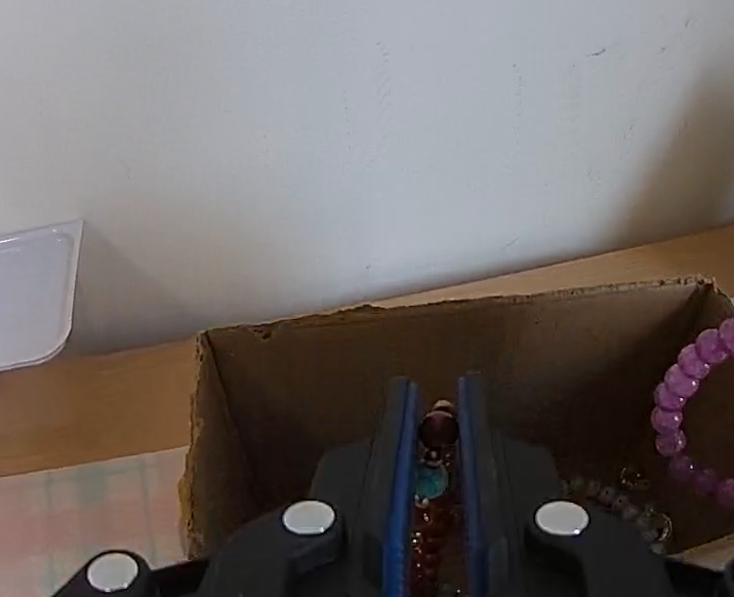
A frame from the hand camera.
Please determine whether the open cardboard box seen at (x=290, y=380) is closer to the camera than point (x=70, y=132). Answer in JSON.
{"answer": true}
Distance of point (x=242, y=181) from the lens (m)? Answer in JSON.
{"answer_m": 0.317}
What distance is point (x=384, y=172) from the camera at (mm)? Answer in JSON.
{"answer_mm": 336}
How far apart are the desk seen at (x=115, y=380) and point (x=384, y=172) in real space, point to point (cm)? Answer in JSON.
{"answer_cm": 18.6}
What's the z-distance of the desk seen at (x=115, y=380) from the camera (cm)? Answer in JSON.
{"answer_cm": 32.5}
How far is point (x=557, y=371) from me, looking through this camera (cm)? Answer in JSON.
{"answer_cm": 22.1}
